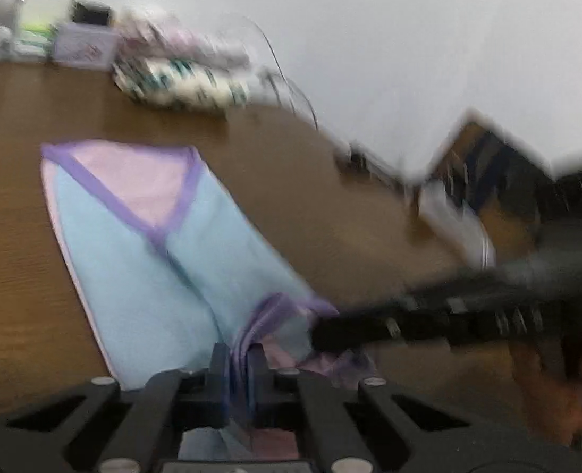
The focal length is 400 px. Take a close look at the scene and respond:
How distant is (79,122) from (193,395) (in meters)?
0.337

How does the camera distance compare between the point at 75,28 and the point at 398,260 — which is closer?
the point at 398,260

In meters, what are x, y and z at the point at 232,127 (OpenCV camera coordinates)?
(-0.074, -0.141, 0.492)

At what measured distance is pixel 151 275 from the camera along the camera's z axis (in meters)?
0.212

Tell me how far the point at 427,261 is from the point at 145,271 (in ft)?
1.028

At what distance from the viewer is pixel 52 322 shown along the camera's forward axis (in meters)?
0.158

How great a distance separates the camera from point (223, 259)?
249mm

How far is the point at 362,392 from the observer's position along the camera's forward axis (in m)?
0.089

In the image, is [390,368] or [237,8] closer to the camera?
[390,368]

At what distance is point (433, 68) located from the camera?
939 millimetres

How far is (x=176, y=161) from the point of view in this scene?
1.102 feet

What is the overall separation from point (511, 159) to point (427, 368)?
714mm

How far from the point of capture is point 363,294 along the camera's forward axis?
0.304 metres

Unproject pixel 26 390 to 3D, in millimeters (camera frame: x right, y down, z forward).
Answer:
(-107, 63, 125)

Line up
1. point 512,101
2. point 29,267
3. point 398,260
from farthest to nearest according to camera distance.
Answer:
point 512,101 → point 398,260 → point 29,267

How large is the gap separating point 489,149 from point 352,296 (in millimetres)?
720

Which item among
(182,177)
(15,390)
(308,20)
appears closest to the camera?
(15,390)

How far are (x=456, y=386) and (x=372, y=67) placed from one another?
2.519ft

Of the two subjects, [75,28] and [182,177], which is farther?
[75,28]

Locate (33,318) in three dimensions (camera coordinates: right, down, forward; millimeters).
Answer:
(-120, 38, 153)

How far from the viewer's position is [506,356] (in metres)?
0.338

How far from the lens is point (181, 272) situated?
0.732ft

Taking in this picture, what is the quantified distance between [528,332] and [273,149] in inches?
15.72
